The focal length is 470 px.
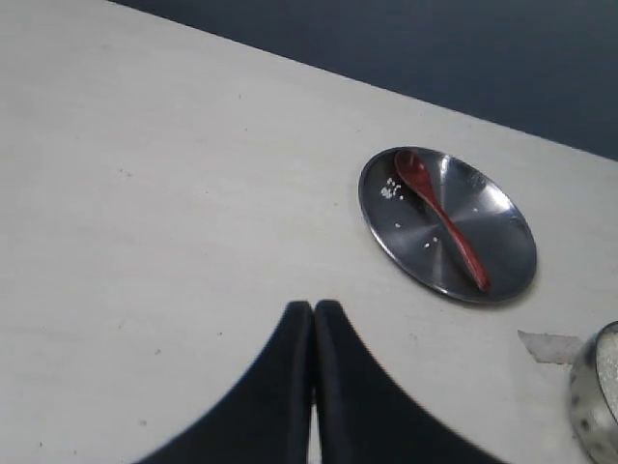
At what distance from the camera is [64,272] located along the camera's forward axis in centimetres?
33.9

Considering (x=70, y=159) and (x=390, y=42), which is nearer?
(x=70, y=159)

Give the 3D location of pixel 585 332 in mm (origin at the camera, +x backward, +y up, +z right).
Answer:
(-465, -118, 270)

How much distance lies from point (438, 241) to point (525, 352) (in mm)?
124

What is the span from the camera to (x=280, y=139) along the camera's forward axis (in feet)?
1.64

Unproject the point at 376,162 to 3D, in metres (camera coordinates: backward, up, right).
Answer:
(-0.502, 0.050, 0.073)

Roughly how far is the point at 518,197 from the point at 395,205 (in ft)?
0.60

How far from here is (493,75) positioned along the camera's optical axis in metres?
0.82

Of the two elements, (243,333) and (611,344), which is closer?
(243,333)

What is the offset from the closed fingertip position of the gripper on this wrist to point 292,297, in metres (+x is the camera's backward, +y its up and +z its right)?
(-0.265, -0.038, -0.014)

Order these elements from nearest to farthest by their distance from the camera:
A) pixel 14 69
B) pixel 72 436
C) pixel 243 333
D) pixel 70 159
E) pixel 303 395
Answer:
pixel 303 395
pixel 72 436
pixel 243 333
pixel 70 159
pixel 14 69

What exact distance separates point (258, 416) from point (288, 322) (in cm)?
3.4

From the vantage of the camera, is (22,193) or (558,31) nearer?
(22,193)

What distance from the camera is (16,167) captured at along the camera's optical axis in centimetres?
37.9

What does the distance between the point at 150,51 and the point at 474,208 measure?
0.39m

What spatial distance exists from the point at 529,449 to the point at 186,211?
0.33 meters

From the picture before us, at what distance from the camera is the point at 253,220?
42.1 centimetres

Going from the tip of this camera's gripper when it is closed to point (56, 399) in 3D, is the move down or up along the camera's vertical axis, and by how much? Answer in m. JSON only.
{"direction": "down", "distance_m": 0.082}

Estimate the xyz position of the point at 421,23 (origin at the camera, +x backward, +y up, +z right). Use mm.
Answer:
(-753, 294, 180)

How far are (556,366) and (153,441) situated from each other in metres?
0.34

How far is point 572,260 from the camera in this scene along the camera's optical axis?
1.735 feet

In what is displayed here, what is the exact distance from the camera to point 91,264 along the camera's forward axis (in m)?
0.35

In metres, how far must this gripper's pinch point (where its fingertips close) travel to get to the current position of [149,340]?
0.24

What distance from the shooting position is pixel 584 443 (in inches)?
14.31

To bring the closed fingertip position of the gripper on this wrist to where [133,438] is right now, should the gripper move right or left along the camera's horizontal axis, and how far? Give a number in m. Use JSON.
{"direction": "left", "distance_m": 0.106}

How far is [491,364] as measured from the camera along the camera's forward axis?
40.5 centimetres

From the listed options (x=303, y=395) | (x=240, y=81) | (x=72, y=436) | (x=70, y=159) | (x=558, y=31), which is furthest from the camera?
(x=558, y=31)
